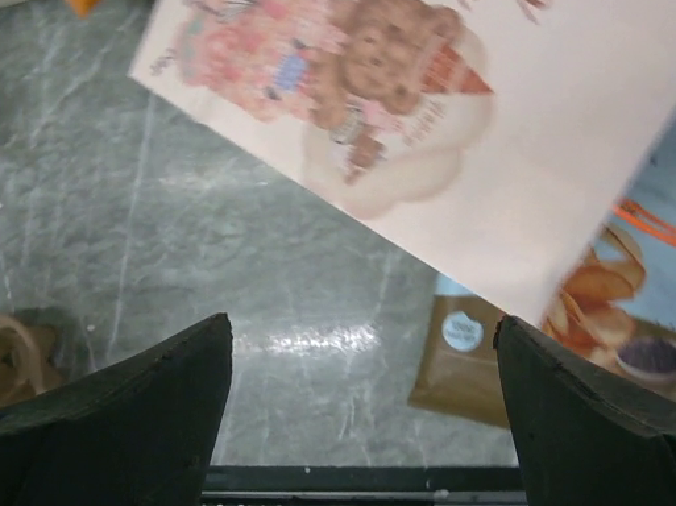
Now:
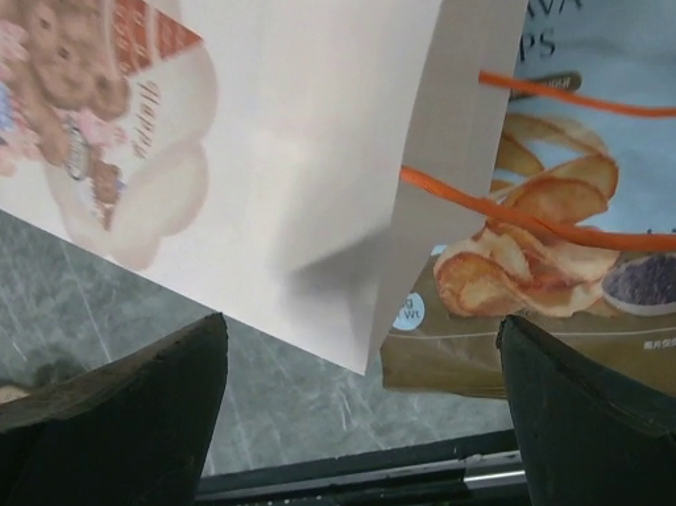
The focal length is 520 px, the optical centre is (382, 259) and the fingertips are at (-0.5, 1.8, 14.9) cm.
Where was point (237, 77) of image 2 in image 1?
[511, 122]
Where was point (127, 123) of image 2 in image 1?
[407, 120]
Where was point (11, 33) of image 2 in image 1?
[334, 35]
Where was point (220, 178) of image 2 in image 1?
[470, 176]
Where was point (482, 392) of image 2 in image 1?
[496, 419]
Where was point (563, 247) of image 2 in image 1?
[595, 316]
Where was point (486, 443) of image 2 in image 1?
[459, 479]
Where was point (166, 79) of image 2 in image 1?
[454, 105]
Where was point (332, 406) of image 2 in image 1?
[337, 414]
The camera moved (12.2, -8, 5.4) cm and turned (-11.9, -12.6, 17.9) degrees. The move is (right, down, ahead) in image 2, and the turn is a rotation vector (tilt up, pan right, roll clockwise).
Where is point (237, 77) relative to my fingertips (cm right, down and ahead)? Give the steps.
Same point in image 1: (511, 122)
Lens distortion: small
Corrected for the turn = (511, 122) rotated by (11.9, 12.6, -17.9) degrees = (581, -77)
Parallax in x = 581 - 237 = 344 px
Pixels from centre = 581 - 382 = 199 px
Depth = (focal length * move right - pixels from centre * move ahead) / parallax = (520 * 12.2 - 199 * 5.4) / 344 = (6344 - 1074.6) / 344 = 5269.4 / 344 = 15.3 cm
Right of the camera = (x - centre x) * depth / focal length = (237 - 382) * 15.3 / 520 = -4.3 cm
Down from the camera = (y - centre y) * depth / focal length = (77 - 259) * 15.3 / 520 = -5.4 cm
Offset = (right, down, depth) - fingertips = (-4.3, -5.4, 15.3) - (-0.5, 1.8, 14.9) = (-3.8, -7.2, 0.4) cm
Between the fingers? no
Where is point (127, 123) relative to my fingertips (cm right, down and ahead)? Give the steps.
Same point in image 1: (407, 120)
Lens distortion: small
Corrected for the turn = (407, 120) rotated by (11.9, 12.6, -17.9) degrees = (462, -29)
Parallax in x = 462 - 127 = 335 px
Pixels from centre = 462 - 382 = 80 px
Depth = (focal length * move right - pixels from centre * move ahead) / parallax = (520 * 12.2 - 80 * 5.4) / 335 = (6344 - 432) / 335 = 5912 / 335 = 17.6 cm
Right of the camera = (x - centre x) * depth / focal length = (127 - 382) * 17.6 / 520 = -8.6 cm
Down from the camera = (y - centre y) * depth / focal length = (123 - 259) * 17.6 / 520 = -4.6 cm
Offset = (right, down, depth) - fingertips = (-8.6, -4.6, 17.6) - (-0.5, 1.8, 14.9) = (-8.1, -6.4, 2.7) cm
Between the fingers? no
